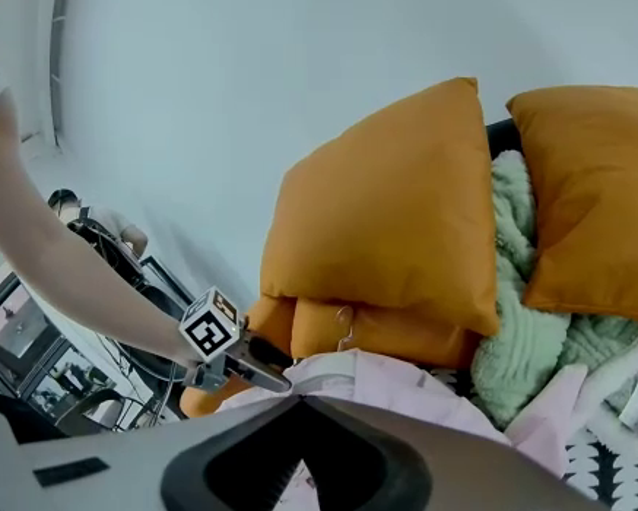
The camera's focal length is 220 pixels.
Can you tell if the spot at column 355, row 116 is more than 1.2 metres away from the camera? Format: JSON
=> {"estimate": false}
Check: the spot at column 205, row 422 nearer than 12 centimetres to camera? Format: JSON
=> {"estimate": true}
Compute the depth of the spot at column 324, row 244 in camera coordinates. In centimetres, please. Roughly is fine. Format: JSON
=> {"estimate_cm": 37}
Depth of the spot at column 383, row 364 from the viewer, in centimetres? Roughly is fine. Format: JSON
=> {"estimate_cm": 29}
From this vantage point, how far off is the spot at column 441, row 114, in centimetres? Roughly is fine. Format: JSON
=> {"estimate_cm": 27}
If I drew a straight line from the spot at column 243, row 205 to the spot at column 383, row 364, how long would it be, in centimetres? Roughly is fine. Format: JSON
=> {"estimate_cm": 83}
